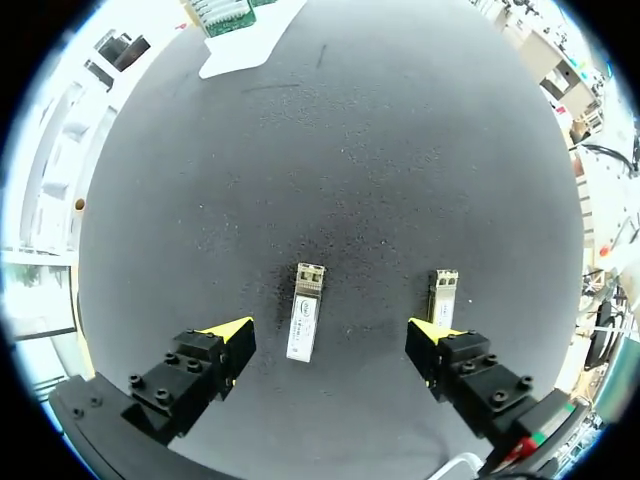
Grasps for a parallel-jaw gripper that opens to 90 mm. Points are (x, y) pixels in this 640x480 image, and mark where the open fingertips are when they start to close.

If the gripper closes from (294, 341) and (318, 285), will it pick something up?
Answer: No

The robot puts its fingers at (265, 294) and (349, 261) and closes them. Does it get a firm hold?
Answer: Yes

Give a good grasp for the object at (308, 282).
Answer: [[275, 308], [338, 320]]

